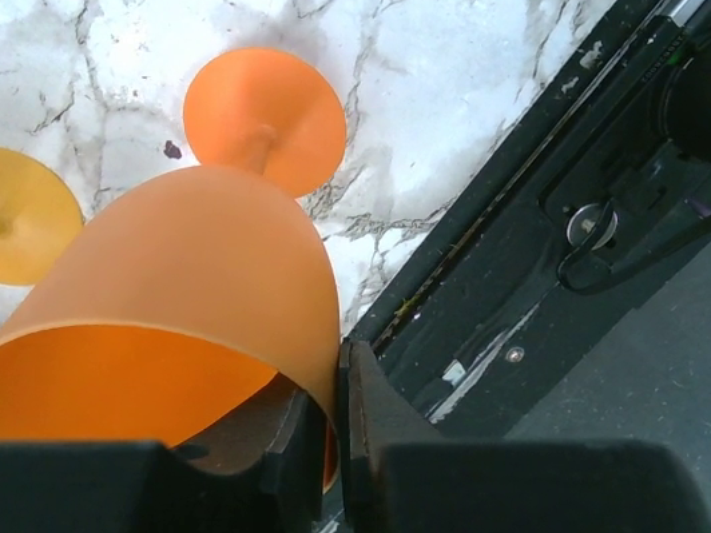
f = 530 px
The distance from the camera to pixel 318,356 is 113 millimetres.
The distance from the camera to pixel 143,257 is 103 millimetres.
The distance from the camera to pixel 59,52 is 239 millimetres.
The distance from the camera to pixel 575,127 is 287 millimetres.
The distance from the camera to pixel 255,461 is 71 millimetres.
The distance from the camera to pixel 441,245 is 316 millimetres.
